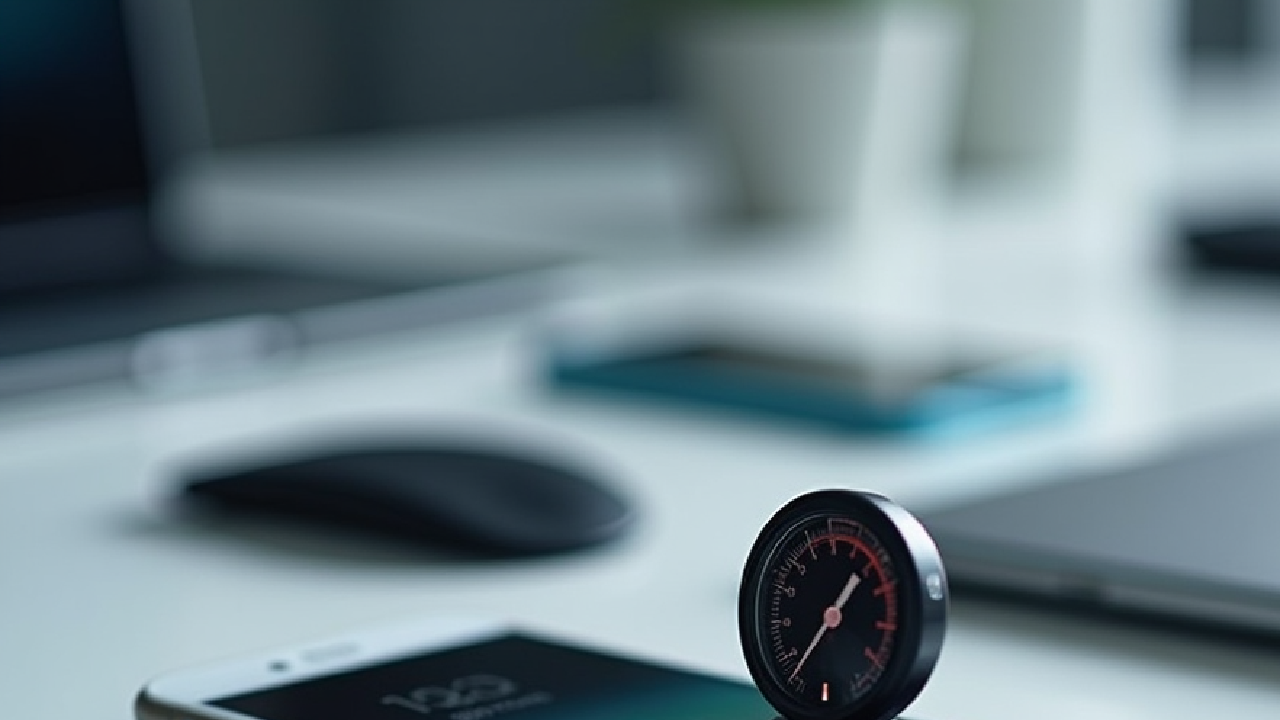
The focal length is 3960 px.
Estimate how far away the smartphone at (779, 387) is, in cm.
91.5
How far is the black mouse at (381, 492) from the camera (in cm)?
76.9
